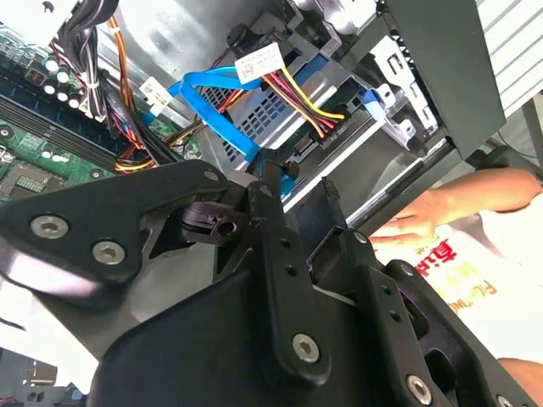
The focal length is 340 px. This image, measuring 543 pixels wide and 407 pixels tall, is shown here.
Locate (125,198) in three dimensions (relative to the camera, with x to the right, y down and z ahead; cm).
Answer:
(-3.5, -0.1, 8.1)

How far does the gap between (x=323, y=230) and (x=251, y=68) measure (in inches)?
3.81

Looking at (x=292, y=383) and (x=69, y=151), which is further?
(x=69, y=151)

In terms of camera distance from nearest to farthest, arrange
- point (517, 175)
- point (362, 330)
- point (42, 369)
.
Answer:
point (362, 330), point (42, 369), point (517, 175)

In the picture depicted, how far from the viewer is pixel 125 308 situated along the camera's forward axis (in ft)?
0.226

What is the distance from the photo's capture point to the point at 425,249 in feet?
2.471

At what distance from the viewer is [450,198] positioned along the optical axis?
55.8cm

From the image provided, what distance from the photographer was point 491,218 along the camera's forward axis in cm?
65.5

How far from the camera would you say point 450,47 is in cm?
16.5

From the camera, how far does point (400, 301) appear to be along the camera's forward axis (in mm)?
89

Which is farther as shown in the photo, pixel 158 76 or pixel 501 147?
pixel 501 147

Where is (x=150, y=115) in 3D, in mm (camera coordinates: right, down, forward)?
(-89, -64, 249)

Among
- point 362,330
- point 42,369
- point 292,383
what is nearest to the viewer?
point 292,383

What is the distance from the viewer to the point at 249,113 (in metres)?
0.233

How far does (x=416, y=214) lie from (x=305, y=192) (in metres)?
0.325

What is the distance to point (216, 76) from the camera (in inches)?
7.18

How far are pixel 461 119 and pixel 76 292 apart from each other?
0.217 metres

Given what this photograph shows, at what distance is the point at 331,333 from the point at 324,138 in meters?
0.131

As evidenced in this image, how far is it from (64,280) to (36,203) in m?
0.018

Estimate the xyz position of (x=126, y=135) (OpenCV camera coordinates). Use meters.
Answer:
(-0.103, -0.048, 0.243)

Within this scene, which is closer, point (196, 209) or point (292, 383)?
point (292, 383)

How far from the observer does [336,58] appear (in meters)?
0.199

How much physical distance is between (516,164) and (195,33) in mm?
688
